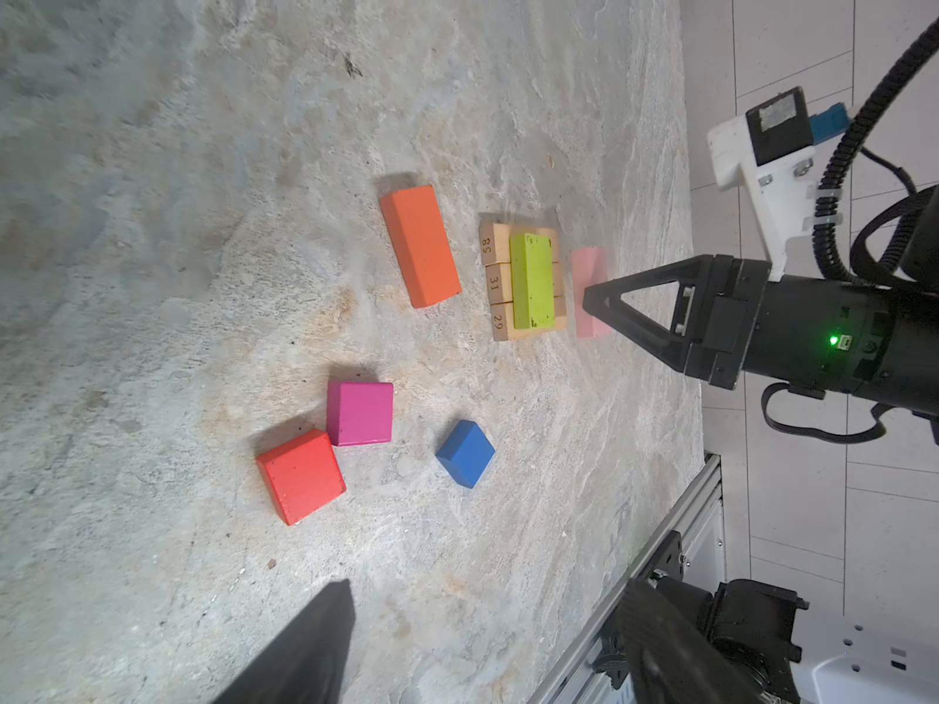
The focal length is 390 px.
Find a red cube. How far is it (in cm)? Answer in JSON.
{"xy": [301, 473], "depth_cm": 18.0}
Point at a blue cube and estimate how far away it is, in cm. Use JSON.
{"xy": [466, 453], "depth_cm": 25.1}
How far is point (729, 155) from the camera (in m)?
0.23
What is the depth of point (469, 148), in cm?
26.7
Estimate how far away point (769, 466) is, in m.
0.64
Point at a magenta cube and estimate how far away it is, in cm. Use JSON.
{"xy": [360, 404], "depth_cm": 19.9}
